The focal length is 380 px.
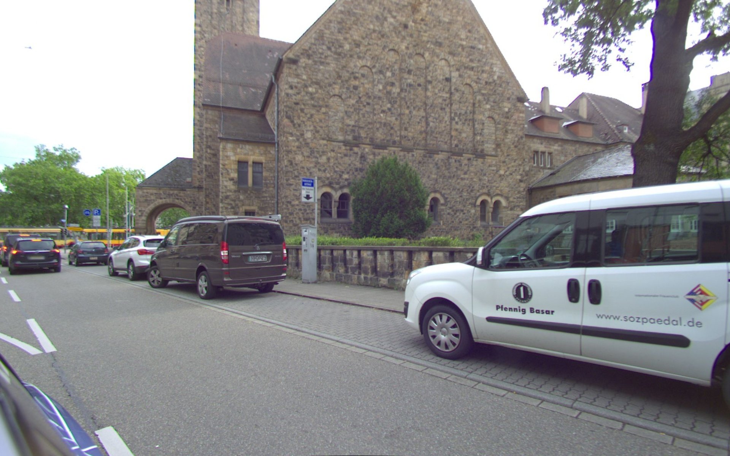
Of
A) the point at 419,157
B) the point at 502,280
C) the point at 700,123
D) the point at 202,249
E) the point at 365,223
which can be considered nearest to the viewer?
the point at 502,280

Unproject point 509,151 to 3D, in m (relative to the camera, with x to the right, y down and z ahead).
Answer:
(9.99, -4.90, 25.21)

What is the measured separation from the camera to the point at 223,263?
8.59 meters

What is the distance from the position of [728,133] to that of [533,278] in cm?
901

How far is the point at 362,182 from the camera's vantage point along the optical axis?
20.7 metres

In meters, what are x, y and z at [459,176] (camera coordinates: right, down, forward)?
(6.23, -3.02, 23.72)

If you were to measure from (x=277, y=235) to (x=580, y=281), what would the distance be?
7.35 metres

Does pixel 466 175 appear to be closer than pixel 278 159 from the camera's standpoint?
No

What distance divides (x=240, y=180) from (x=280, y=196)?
2609mm

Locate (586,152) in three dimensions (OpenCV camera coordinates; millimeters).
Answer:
(18627, -5864, 31062)

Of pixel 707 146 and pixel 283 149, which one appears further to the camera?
pixel 283 149

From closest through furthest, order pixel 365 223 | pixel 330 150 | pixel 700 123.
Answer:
pixel 700 123 < pixel 365 223 < pixel 330 150

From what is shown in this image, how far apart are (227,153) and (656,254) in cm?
2102

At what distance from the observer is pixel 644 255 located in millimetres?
3168

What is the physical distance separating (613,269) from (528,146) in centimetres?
2847

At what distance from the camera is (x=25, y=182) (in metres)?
75.6

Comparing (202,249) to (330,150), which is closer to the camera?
(202,249)

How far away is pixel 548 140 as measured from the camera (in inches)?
1165

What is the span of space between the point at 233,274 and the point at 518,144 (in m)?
22.6

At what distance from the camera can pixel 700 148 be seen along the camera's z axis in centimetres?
1064

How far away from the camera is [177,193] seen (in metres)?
40.8

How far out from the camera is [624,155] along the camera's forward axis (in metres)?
25.4

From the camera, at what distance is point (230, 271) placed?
8567mm
